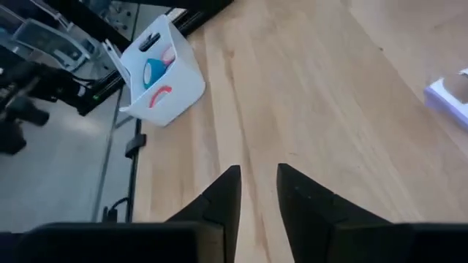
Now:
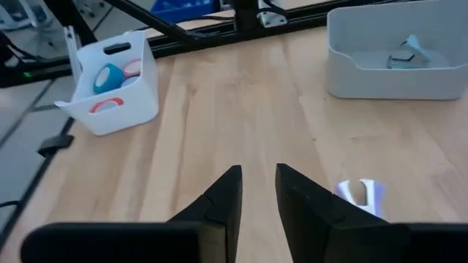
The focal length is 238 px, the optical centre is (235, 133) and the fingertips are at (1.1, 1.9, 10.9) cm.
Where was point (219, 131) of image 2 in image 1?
[269, 80]
